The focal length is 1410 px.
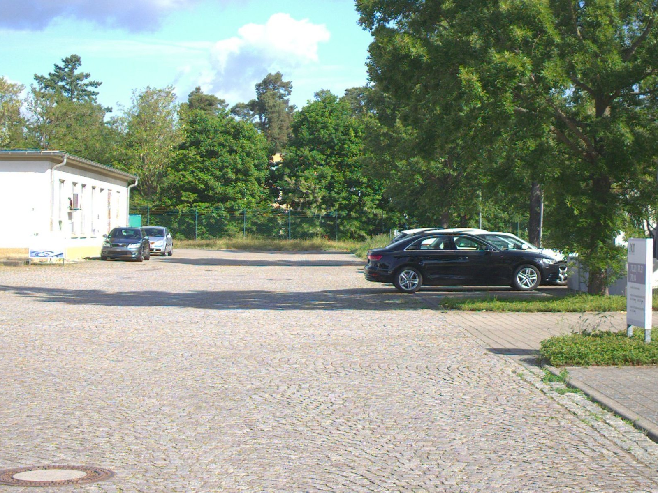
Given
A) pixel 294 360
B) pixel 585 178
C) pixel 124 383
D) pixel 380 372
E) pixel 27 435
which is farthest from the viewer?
pixel 585 178

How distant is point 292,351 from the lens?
58.2 feet

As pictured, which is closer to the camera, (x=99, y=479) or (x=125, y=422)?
(x=99, y=479)

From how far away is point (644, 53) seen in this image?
86.6ft

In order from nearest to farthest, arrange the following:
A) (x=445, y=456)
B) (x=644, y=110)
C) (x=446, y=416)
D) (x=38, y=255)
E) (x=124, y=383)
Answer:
(x=445, y=456)
(x=446, y=416)
(x=124, y=383)
(x=644, y=110)
(x=38, y=255)

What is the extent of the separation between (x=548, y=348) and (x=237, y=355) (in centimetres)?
405

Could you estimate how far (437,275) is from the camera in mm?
33736

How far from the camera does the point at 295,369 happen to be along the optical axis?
1540cm

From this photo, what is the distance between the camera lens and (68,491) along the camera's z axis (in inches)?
328

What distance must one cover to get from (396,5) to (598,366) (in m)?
12.7

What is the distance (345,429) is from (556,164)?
47.0 feet

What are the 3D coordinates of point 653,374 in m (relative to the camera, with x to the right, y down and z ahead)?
(3.41, 1.33, 14.84)

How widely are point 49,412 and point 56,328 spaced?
9183mm

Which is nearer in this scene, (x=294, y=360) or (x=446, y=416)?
(x=446, y=416)

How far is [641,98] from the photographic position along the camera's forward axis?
2481cm

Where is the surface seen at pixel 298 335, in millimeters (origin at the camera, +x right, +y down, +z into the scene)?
(-436, 1265, 20294)

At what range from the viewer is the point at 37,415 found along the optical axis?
11670 mm

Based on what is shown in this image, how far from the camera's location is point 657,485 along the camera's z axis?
28.2 feet

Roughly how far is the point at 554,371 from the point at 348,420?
4.32 meters

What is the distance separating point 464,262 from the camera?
3351 centimetres

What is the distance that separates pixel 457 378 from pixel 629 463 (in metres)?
5.11

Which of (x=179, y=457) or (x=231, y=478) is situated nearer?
(x=231, y=478)

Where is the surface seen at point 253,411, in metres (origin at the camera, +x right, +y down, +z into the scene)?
(-0.64, 1.39, 11.91)
